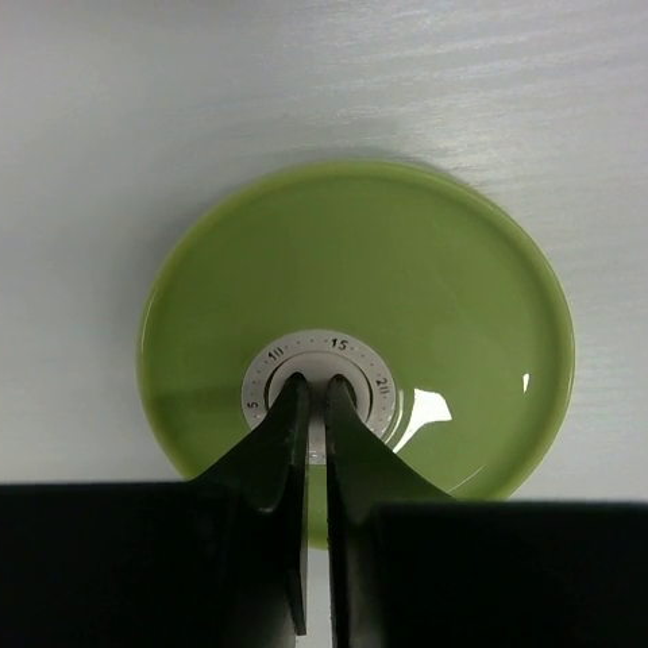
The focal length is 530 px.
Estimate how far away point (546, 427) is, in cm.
14.7
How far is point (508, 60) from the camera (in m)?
0.12
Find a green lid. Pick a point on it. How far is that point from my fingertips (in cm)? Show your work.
Where the fingertips would meet: pixel (315, 392), depth ≈ 14.9 cm
Green lid: pixel (390, 255), depth ≈ 13.7 cm
Forward = object depth - fingertip depth = 13.7 - 14.9 = -1.2 cm
Right of the fingertips ≈ 1.9 cm
Down from the fingertips ≈ -3.7 cm
Total distance = √(forward² + right² + down²) = √((-1.2)² + 1.9² + (-3.7)²) = 4.3 cm
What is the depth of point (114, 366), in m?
0.15
